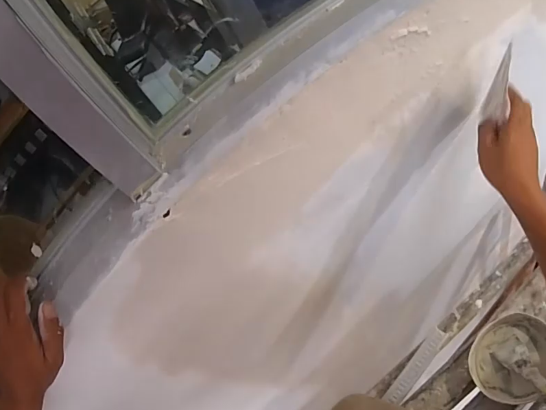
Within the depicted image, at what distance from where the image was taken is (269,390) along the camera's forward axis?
78.6 centimetres

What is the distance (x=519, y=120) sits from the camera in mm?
426

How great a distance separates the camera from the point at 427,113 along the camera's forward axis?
551mm

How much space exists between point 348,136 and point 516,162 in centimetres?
19.8

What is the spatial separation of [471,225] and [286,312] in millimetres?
529

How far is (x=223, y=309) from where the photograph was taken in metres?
0.56

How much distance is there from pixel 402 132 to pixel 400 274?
38.3 centimetres

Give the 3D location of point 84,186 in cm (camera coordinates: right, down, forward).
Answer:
(-18.5, -1.9, 38.0)

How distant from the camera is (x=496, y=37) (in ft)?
1.73

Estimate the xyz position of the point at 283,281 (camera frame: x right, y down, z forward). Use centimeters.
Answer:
(1.4, 10.7, 59.4)

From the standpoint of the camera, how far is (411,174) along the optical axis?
632mm

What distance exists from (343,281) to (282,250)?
190 mm

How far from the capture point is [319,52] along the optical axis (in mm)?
392

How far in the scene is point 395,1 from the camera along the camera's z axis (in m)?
0.40

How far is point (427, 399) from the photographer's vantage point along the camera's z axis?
0.71 metres

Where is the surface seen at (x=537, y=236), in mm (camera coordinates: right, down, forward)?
(281, 32, 391)
